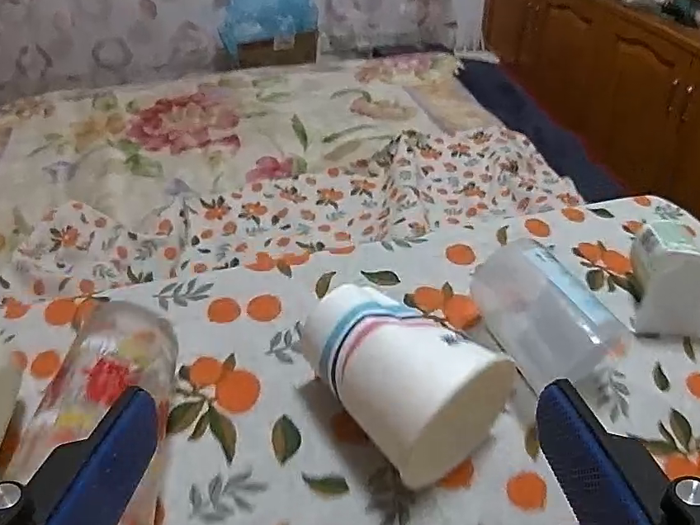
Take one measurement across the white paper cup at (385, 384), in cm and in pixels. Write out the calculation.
Physical size ≈ 5.7 cm
Endpoints: (349, 414), (453, 331)
Apparent size = sqrt((453 - 349)^2 + (414 - 331)^2) = 133 px
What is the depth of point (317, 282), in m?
0.322
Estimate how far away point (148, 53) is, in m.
1.804
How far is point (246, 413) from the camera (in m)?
0.248
